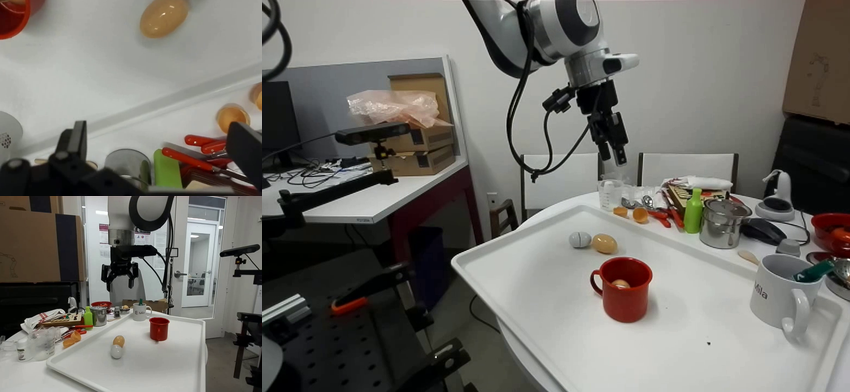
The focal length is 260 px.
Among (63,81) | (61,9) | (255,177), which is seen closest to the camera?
(255,177)

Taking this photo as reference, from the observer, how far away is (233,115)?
411mm

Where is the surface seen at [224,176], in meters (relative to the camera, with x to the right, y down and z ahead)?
(0.165, 0.142, 0.478)

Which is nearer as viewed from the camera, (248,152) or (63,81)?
(248,152)

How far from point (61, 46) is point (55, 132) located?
0.584 ft

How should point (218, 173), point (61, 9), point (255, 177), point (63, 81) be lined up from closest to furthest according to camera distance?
point (255, 177) → point (61, 9) → point (63, 81) → point (218, 173)

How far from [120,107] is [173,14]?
0.181 m

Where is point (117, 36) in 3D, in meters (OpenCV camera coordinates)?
(-0.020, -0.088, 0.369)

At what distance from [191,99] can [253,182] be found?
0.897 feet

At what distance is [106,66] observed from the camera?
39.5cm

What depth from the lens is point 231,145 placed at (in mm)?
162

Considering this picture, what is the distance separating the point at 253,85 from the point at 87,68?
24.9cm

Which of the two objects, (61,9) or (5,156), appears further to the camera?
(5,156)

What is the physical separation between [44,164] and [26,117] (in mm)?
378

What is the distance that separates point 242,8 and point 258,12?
2.1 centimetres

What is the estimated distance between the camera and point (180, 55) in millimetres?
383

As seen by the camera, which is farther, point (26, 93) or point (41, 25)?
point (26, 93)

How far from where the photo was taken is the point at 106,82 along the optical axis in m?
0.410

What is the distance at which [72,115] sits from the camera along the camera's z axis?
0.451m

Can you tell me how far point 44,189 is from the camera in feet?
0.350

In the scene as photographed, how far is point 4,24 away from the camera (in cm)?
30.7

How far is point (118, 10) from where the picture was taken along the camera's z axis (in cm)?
34.9

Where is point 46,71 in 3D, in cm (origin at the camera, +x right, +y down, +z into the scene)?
(-13.6, -4.2, 40.2)
